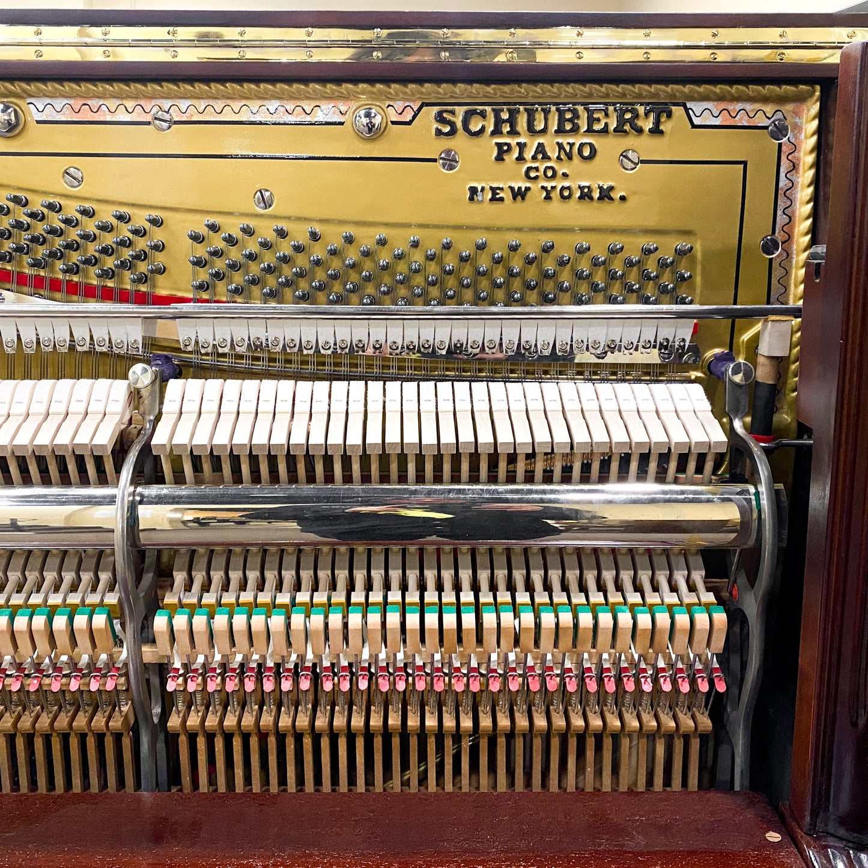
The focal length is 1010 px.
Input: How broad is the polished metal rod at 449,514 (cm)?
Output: 4.0 centimetres
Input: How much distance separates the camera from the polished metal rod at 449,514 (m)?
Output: 0.722 metres
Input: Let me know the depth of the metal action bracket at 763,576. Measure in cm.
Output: 73.4 centimetres
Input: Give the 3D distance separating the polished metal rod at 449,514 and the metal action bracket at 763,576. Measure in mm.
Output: 233 millimetres
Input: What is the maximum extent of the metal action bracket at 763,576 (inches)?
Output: 12.4 inches
